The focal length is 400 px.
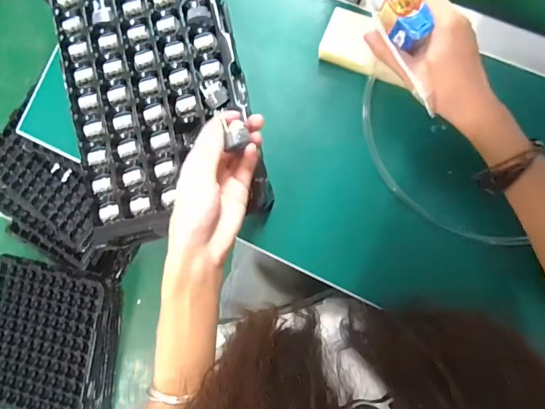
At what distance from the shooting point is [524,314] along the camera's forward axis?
15.74 inches

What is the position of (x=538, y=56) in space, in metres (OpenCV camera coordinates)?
(0.310, -0.174, 0.466)

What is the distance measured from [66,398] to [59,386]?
0.037 meters

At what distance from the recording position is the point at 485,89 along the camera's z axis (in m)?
0.352

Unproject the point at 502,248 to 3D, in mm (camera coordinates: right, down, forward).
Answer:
(229, 43, 409)

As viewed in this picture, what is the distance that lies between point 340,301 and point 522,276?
0.196m

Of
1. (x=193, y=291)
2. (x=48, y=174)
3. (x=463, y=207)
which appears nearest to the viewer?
(x=193, y=291)

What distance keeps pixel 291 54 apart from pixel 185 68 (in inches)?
4.83

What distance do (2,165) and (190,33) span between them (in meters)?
0.946

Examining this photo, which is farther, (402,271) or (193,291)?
(402,271)

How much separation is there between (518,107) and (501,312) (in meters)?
0.220

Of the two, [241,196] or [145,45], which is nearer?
[241,196]

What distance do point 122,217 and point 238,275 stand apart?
0.189 m

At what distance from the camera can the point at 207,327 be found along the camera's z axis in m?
0.362

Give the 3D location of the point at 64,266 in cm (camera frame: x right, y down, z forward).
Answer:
(-58.9, 17.1, 112.1)

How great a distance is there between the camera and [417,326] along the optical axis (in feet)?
1.453

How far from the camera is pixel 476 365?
0.414m

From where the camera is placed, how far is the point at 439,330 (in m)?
0.434

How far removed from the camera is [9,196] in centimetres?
112.4

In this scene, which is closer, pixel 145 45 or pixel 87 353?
pixel 145 45

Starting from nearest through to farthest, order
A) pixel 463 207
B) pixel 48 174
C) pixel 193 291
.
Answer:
pixel 193 291, pixel 463 207, pixel 48 174

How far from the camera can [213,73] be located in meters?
0.437

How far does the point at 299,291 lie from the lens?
55.0cm
